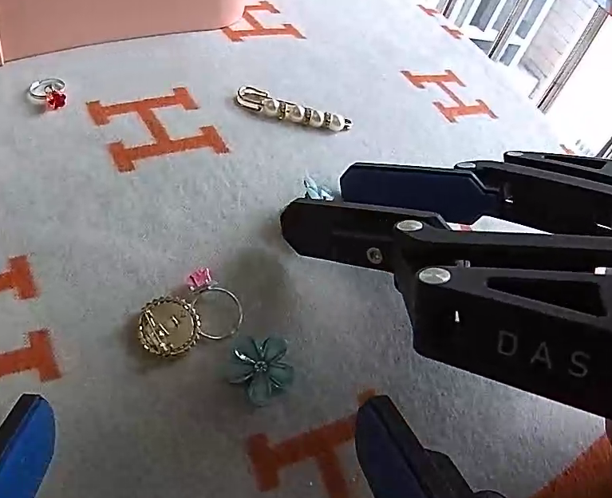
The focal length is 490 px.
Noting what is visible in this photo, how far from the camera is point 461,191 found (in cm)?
16.4

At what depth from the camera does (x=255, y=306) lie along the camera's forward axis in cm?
15.8

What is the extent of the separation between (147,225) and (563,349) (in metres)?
0.134

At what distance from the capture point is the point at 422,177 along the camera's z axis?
0.170 meters

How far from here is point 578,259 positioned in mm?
102

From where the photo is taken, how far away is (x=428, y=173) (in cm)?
16.9

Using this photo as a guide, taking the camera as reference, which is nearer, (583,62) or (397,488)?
(397,488)

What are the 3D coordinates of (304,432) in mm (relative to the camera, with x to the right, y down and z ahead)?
(1, 54, 140)

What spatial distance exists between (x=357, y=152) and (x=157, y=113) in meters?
0.088

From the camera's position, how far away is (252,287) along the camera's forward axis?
0.529ft

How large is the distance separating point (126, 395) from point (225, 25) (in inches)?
7.97

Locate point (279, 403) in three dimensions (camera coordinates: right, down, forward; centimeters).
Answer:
(-0.7, 4.6, 14.2)

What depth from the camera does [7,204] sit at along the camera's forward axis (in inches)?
5.90

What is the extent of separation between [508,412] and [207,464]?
0.366 feet

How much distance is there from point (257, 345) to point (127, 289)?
1.77 inches

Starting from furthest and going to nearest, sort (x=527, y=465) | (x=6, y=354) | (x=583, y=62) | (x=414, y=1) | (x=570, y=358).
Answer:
(x=583, y=62)
(x=414, y=1)
(x=527, y=465)
(x=6, y=354)
(x=570, y=358)

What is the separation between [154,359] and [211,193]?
68 mm

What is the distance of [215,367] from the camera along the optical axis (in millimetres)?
142

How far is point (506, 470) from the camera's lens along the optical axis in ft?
0.499

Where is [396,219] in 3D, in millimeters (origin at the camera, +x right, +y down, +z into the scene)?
(26, -8, 141)

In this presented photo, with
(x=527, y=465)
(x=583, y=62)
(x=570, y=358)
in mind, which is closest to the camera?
(x=570, y=358)

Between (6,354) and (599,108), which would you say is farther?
(599,108)

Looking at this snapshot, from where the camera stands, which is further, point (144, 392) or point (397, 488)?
point (144, 392)
